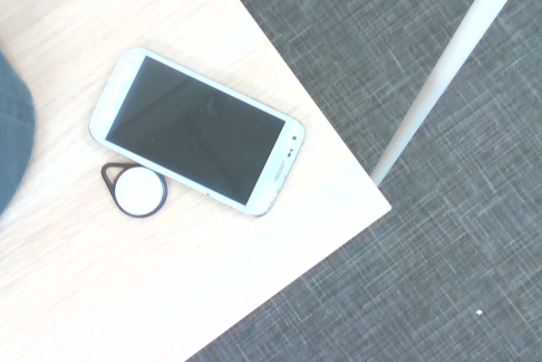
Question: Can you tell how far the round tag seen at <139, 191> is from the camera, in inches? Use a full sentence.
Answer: Looking through the camera, the round tag seen at <139, 191> is about 17.1 inches away.

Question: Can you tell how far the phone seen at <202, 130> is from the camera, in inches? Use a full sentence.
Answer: Looking through the camera, the phone seen at <202, 130> is about 17.0 inches away.

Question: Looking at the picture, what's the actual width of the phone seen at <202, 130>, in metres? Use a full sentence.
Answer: The breadth of the phone seen at <202, 130> is about 0.066 metres.

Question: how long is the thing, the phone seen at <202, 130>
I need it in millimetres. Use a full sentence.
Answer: The longest measurement of the phone seen at <202, 130> is around 130 millimetres.

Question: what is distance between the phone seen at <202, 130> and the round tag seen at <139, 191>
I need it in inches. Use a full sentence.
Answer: The real-world distance between the phone seen at <202, 130> and the round tag seen at <139, 191> is approximately 2.2 inches.

